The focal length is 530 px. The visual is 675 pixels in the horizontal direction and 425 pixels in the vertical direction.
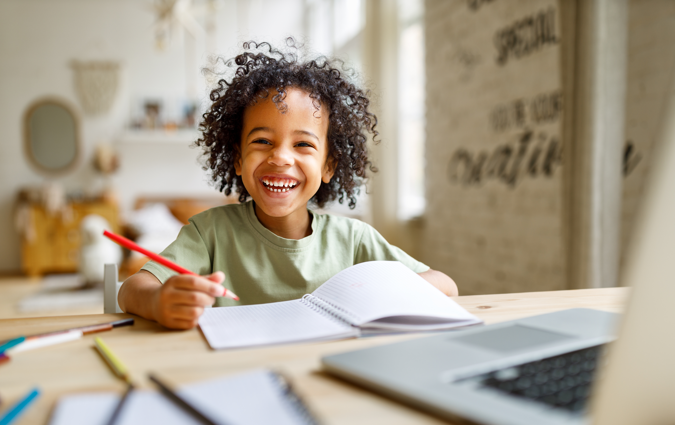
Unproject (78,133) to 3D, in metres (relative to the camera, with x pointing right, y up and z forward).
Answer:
(-2.57, 0.79, 5.23)

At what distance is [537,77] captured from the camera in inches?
88.0

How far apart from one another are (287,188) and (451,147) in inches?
89.7

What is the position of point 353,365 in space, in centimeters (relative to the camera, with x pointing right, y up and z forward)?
(1, -13, 44)

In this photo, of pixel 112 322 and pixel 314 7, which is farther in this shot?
pixel 314 7

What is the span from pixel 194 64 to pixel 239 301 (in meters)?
4.94

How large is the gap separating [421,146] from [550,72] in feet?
5.23

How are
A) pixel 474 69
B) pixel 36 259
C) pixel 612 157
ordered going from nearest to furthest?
pixel 612 157 < pixel 474 69 < pixel 36 259

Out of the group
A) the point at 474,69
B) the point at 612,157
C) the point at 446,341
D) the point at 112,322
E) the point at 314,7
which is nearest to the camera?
the point at 446,341

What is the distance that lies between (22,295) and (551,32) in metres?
3.97

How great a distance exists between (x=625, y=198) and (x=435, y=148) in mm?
1545

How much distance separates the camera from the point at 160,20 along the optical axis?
3.38 m

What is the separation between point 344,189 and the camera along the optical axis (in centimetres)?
119

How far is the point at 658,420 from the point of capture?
34cm

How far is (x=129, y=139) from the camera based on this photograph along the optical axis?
5.21m

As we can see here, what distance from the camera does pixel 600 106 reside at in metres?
1.85

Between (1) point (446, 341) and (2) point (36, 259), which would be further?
(2) point (36, 259)

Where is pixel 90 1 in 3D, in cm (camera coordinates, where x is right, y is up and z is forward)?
(-244, 209, 520)

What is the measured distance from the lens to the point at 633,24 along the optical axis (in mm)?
1780

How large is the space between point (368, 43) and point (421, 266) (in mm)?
3086

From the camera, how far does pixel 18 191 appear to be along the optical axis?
5.07 meters

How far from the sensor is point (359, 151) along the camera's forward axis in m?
1.17

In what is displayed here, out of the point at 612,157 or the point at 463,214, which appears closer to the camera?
the point at 612,157
